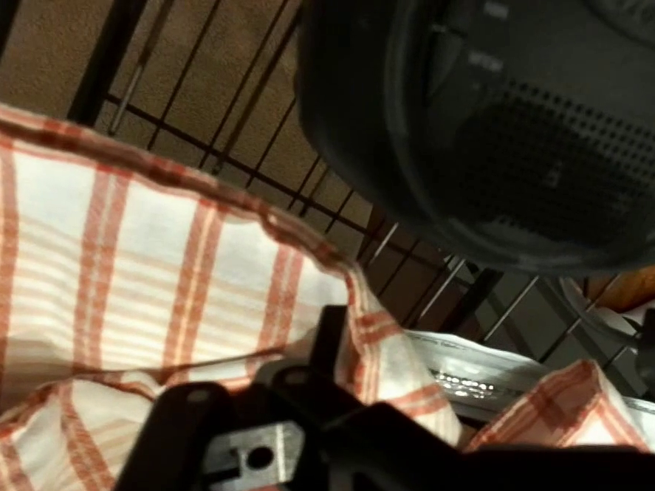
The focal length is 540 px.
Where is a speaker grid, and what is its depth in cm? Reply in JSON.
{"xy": [563, 148], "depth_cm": 12.8}
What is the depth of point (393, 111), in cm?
12.0
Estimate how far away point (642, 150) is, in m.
0.131
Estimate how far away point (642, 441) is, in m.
0.222
